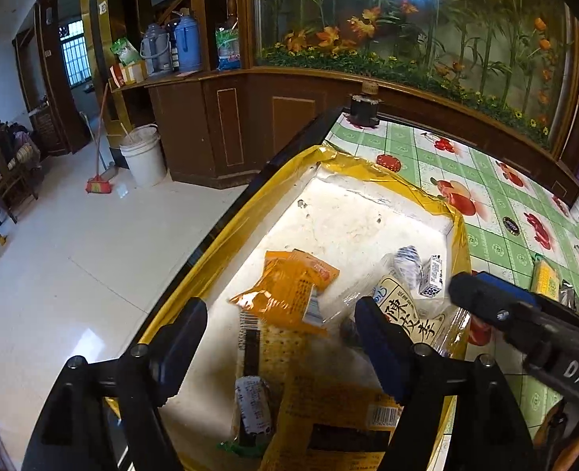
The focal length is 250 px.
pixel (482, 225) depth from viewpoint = 26 cm
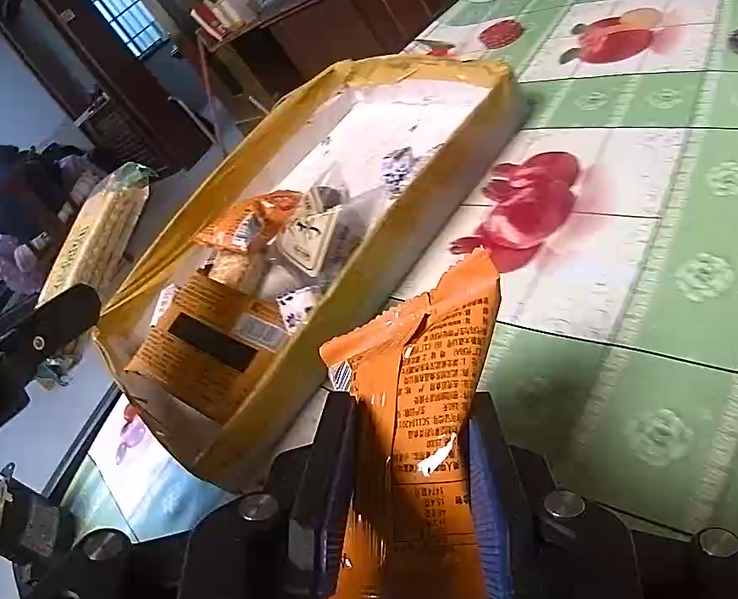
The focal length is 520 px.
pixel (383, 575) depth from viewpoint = 10 cm
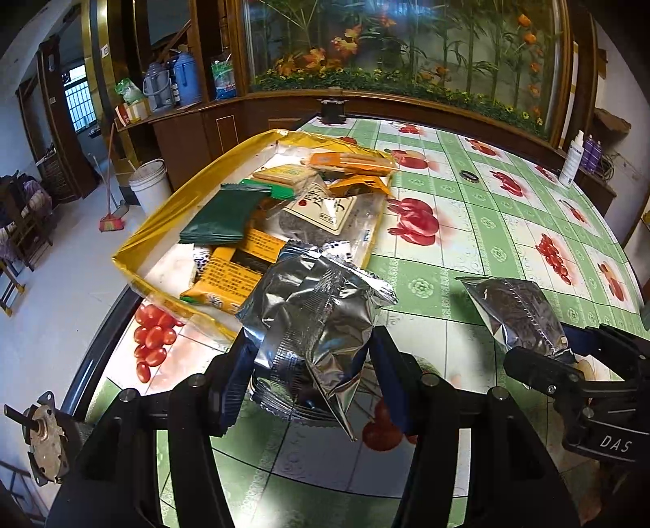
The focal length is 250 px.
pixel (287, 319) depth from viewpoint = 10 cm
